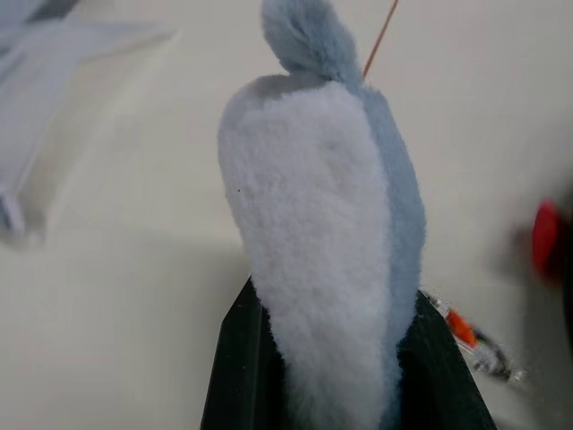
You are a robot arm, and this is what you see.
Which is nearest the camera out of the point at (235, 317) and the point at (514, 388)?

the point at (235, 317)

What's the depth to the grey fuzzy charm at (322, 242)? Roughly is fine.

0.06 meters

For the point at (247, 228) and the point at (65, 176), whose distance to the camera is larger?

the point at (65, 176)

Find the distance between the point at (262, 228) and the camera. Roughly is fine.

0.06 meters

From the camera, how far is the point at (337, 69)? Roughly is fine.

0.06 meters

